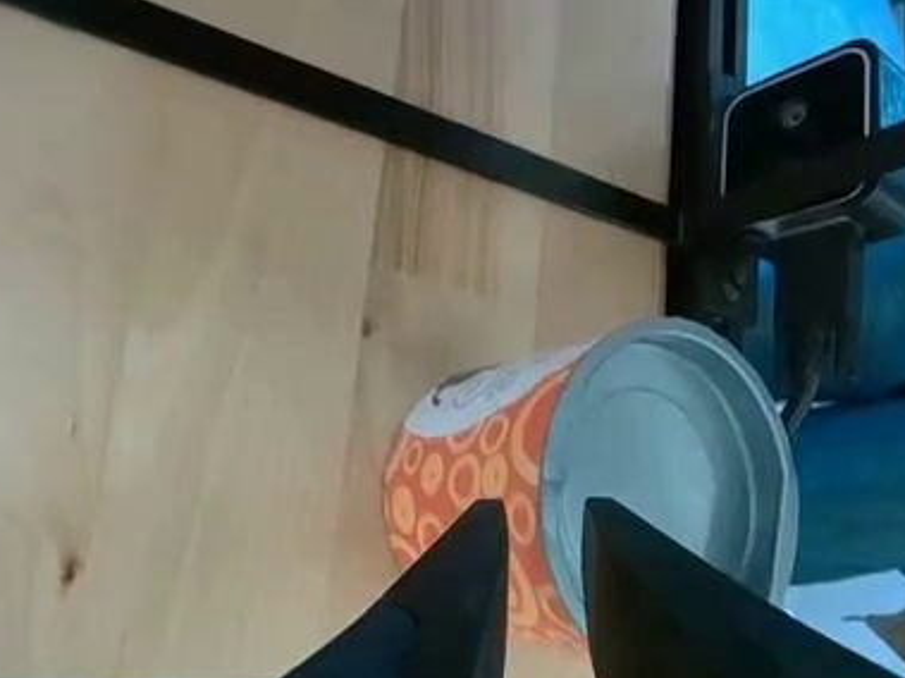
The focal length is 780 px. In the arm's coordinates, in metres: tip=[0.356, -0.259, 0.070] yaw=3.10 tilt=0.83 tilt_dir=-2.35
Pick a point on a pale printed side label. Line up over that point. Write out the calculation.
Pale printed side label: pixel (476, 392)
Spot straight below the gripper: (328, 546)
Gap right in the image ≈ 0.016 m
Gap up in the image ≈ 0.030 m
Image right, in the arm's axes = (cos(yaw), sin(yaw)) = (cos(3.10), sin(3.10)) = (-0.999, 0.042)
Image up, in the arm's axes = (-sin(yaw), cos(yaw)) = (-0.042, -0.999)
Move = gap right × image right + gap up × image up = 0.016 × (-0.999, 0.042) + 0.030 × (-0.042, -0.999) = (-0.017, -0.029) m
Target = tip + move = (0.356, -0.259) + (-0.017, -0.029) = (0.339, -0.288) m
Length of the move = √((-0.017)² + (-0.029)²) = 0.034 m
Lined up to begin with (within 0.02 m)? 0.034 ≥ 0.02, so no
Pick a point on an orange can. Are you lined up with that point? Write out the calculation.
Orange can: pixel (545, 433)
Spot straight below the gripper: (328, 546)
Gap right in the image ≈ 0.008 m
Gap up in the image ≈ 0.016 m
Image right, in the arm's axes = (cos(yaw), sin(yaw)) = (cos(3.10), sin(3.10)) = (-0.999, 0.042)
Image up, in the arm's axes = (-sin(yaw), cos(yaw)) = (-0.042, -0.999)
Move = gap right × image right + gap up × image up = 0.008 × (-0.999, 0.042) + 0.016 × (-0.042, -0.999) = (-0.009, -0.016) m
Target = tip + move = (0.356, -0.259) + (-0.009, -0.016) = (0.347, -0.275) m
Length of the move = √((-0.009)² + (-0.016)²) = 0.018 m
Lined up (within 0.02 m)? 0.018 < 0.02, so yes
